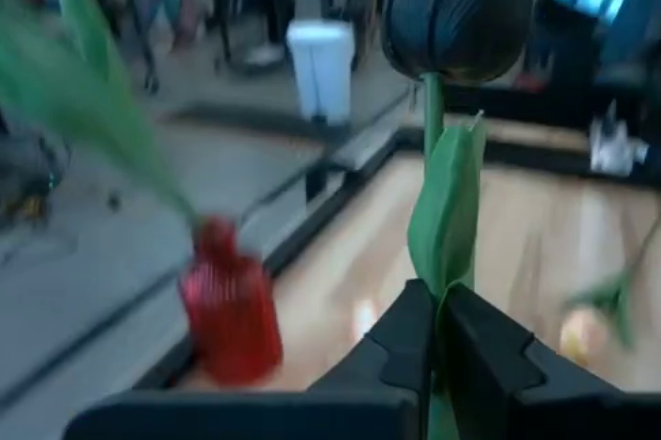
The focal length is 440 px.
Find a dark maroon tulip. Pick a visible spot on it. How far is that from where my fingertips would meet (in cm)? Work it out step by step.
Where the fingertips would meet: pixel (437, 299), depth ~ 11.0 cm
Dark maroon tulip: pixel (454, 23), depth ~ 9.5 cm
Forward = object depth - fingertip depth = 9.5 - 11.0 = -1.5 cm
Right of the fingertips ~ 0.2 cm
Down from the fingertips ~ -6.2 cm
Distance = sqrt(forward**2 + right**2 + down**2) = sqrt((-1.5)**2 + 0.2**2 + (-6.2)**2) = 6.4 cm
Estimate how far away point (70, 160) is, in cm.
253.1
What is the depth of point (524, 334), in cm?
7.6
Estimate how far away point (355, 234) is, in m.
0.488
